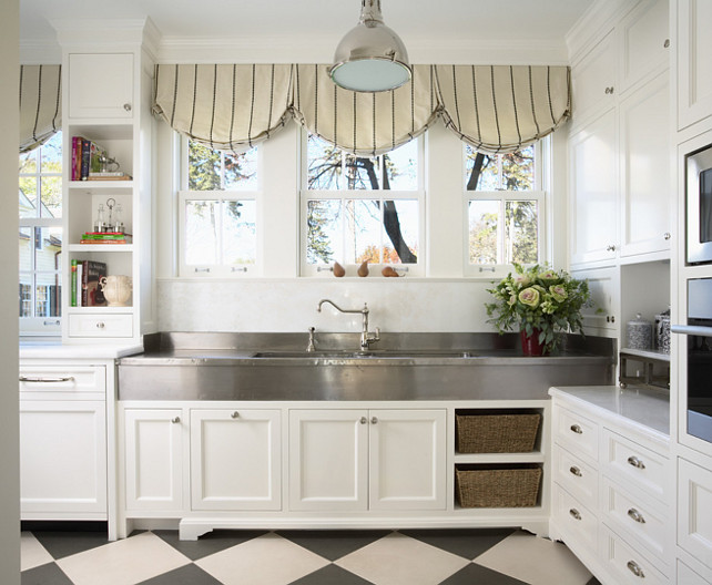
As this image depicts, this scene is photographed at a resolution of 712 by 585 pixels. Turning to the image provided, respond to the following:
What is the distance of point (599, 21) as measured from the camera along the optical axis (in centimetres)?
266

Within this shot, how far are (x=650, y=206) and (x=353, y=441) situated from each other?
1793 millimetres

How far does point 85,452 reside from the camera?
253cm

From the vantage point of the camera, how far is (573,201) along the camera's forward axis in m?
3.00

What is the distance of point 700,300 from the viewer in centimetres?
145

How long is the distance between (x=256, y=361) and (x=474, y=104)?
201 cm

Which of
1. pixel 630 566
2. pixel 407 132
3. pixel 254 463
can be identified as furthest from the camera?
pixel 407 132

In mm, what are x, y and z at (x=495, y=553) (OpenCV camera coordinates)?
(666, 1249, 2365)

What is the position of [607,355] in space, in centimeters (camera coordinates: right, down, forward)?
(133, 33, 261)

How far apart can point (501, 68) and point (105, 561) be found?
345cm

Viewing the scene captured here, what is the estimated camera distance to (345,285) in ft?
10.1

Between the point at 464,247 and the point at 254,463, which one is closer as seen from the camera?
the point at 254,463

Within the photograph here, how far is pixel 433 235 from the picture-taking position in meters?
3.10

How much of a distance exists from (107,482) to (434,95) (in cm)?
283

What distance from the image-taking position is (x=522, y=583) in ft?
6.95

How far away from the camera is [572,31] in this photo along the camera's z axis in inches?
114

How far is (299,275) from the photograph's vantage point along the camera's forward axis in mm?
3133

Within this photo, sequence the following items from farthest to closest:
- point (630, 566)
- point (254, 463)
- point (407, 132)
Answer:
point (407, 132) > point (254, 463) > point (630, 566)

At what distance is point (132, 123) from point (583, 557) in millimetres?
3190

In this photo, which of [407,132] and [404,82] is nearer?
[404,82]

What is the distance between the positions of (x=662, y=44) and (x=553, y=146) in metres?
0.97

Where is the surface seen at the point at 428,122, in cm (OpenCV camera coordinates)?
(44, -103, 300)

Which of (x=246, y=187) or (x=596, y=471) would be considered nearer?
(x=596, y=471)
